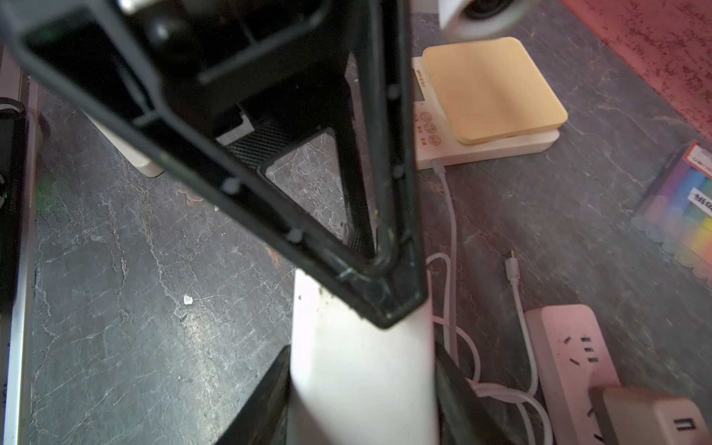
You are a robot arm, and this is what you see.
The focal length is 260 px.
**between point (219, 343) and point (101, 171) which is further from camera
1: point (219, 343)
2: point (101, 171)**
2

**between point (451, 320) and point (557, 25) which is further from camera
1: point (557, 25)
2: point (451, 320)**
1

**between point (532, 162) and point (317, 430) which is further from camera
1: point (532, 162)
2: point (317, 430)**
1

**Work out how far point (219, 343) is from point (532, 162).
1: 50.7 cm
2: 34.9 cm
3: 24.0 cm
4: 73.7 cm**
2

